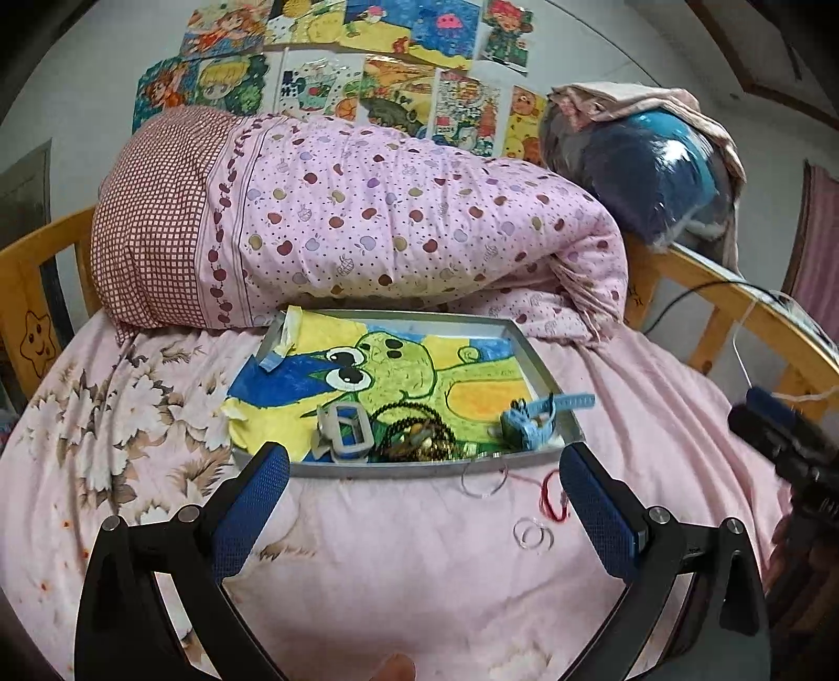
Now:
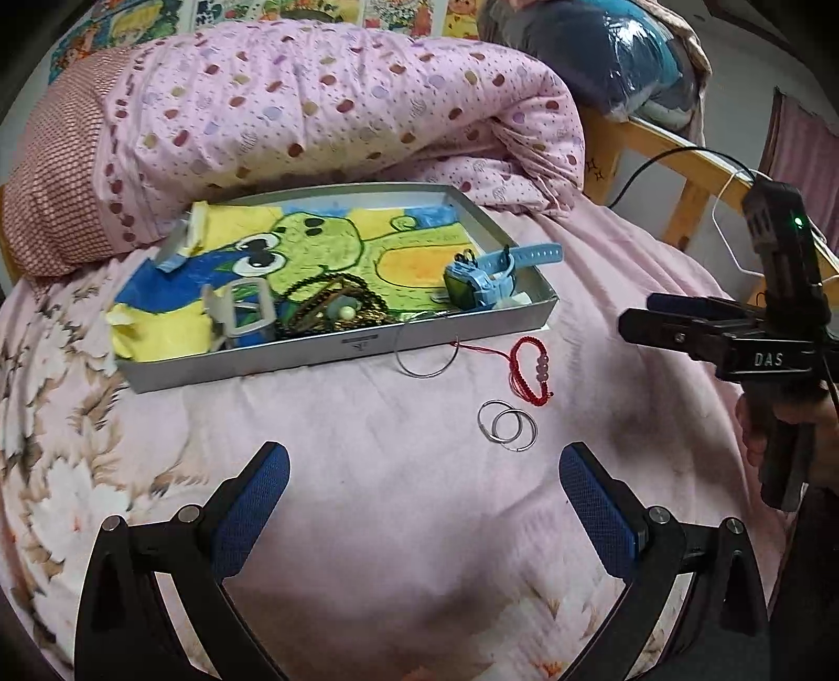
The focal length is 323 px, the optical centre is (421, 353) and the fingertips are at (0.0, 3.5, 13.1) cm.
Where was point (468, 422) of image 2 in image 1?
[506, 532]
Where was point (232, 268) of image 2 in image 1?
[325, 378]
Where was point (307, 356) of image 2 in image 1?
[394, 473]
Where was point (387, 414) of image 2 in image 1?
[450, 524]
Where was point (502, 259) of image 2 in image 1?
[546, 404]
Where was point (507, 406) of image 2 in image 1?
[535, 522]
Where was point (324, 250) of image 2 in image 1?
[403, 375]
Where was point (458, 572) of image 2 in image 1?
[486, 630]
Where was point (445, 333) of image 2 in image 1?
[498, 465]
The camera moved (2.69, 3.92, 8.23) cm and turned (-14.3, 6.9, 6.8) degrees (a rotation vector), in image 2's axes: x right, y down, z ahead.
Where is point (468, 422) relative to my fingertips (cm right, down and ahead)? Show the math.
Match in image 1: (506, 532)
Lens distortion: too large to triangulate
Depth by eye ≈ 19.2 cm
Right of the camera = (x − centre x) × depth / focal length = (468 − 421) × 19.2 / 323 = 2.8 cm
Down from the camera = (y − centre y) × depth / focal length = (422 − 353) × 19.2 / 323 = 4.1 cm
From the fingertips = (right, down, depth) − fingertips = (2.8, 4.1, 19.2) − (0.0, 3.5, 13.1) = (2.8, 0.6, 6.1) cm
Between the fingers? no
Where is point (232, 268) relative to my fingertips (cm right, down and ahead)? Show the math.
Match in image 1: (325, 378)
Lens distortion: too large to triangulate
Depth by eye ≈ 27.1 cm
Right of the camera ≈ -18.7 cm
Down from the camera ≈ -8.4 cm
From the fingertips = (right, down, depth) − fingertips = (-18.7, -8.4, 27.1) − (0.0, 3.5, 13.1) = (-18.7, -11.9, 14.0) cm
Between the fingers? no
